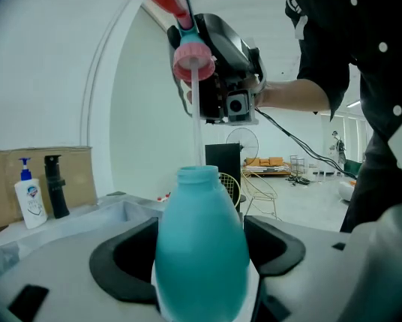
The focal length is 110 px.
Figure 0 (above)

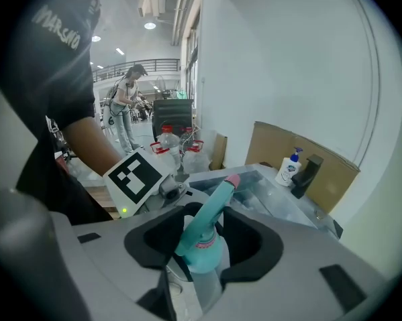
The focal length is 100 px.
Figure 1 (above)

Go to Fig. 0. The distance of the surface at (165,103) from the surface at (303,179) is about 4.26 m.
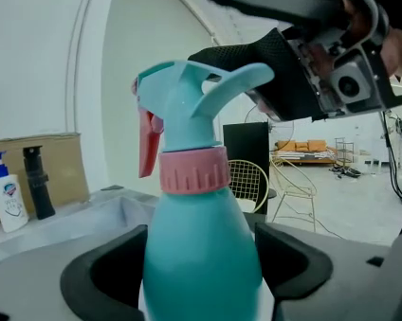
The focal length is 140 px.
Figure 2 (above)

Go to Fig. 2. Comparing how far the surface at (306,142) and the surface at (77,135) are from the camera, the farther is the surface at (306,142).
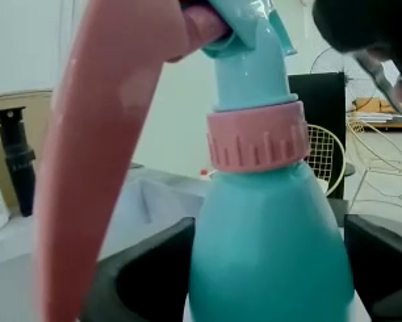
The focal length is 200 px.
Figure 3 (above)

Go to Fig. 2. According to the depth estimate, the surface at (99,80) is 0.43 m from the camera.
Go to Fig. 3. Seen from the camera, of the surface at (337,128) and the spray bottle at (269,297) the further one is the surface at (337,128).
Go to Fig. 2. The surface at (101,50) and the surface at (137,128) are 0.51 m apart.
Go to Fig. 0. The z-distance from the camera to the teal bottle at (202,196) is 0.06 m.
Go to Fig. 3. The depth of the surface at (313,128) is 1.08 m.
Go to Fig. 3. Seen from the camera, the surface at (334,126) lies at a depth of 1.03 m.
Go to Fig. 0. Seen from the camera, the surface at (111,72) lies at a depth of 0.39 m.
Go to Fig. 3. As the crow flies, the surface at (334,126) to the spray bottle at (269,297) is 1.28 m.
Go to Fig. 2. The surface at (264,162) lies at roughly 1.20 m from the camera.
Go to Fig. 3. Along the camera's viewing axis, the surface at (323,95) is 1.01 m out.
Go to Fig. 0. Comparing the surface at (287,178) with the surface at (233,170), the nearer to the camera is the surface at (233,170).
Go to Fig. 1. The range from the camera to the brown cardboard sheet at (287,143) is 0.41 m.
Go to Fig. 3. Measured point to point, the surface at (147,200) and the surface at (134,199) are 0.03 m apart.
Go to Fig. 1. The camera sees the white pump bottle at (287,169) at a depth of 0.33 m.
